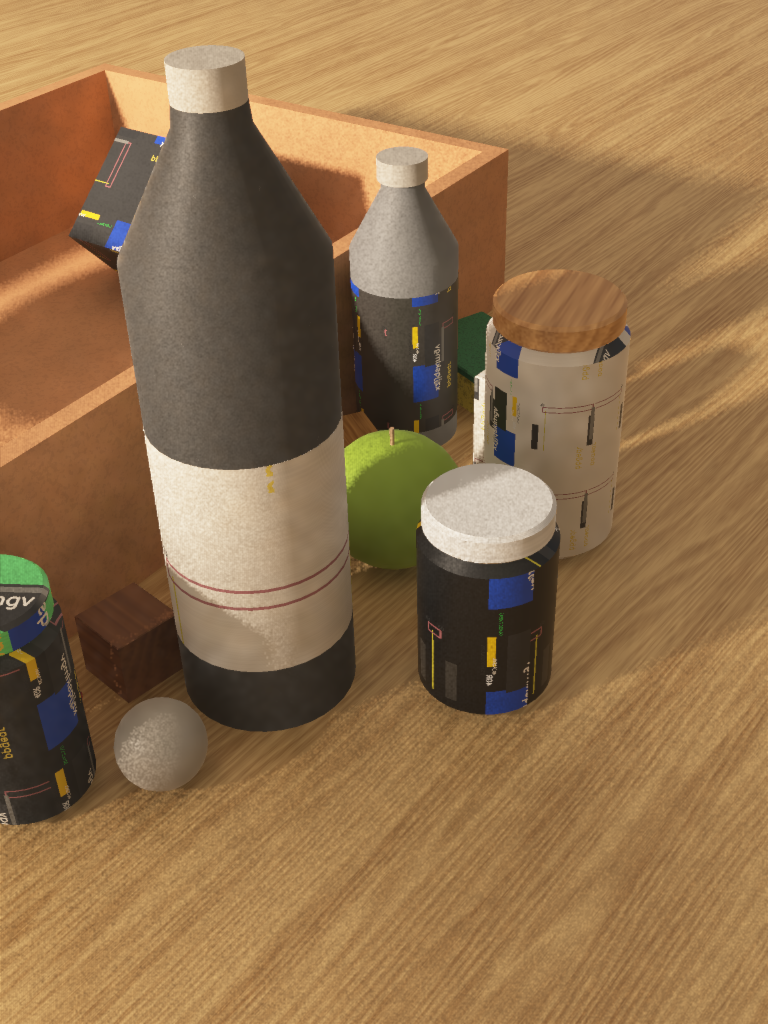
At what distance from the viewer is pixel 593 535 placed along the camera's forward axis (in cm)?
71.9

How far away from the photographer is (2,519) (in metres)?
0.61

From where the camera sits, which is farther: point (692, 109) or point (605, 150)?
point (692, 109)

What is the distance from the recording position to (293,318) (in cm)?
50.3

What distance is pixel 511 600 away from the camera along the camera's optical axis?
581 mm

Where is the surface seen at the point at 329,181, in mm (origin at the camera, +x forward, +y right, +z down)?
(1007, -43, -260)

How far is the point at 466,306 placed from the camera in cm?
93.8

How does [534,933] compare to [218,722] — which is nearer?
[534,933]

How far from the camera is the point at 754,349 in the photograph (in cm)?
91.4

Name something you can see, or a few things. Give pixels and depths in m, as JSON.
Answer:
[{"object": "bottle", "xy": [405, 303], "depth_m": 0.756}, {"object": "cube", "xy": [129, 641], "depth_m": 0.626}]

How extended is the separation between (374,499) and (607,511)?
13.7cm

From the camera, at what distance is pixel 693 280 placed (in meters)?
1.00

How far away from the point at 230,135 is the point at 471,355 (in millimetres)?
395

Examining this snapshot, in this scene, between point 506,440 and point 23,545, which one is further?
point 506,440

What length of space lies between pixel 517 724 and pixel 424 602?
79 mm

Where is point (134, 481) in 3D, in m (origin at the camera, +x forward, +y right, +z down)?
(0.687, -0.134, -0.016)

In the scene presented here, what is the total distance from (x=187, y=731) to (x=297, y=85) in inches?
39.83

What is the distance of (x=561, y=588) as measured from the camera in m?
0.71
